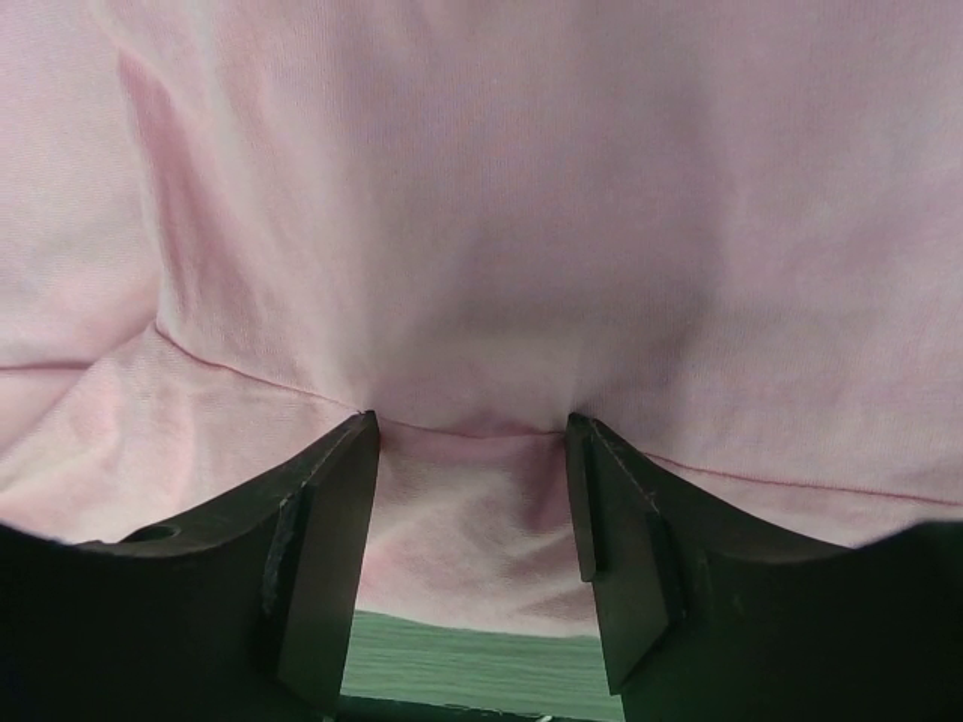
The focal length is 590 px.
gripper advance to level with the pink cloth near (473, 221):
3 cm
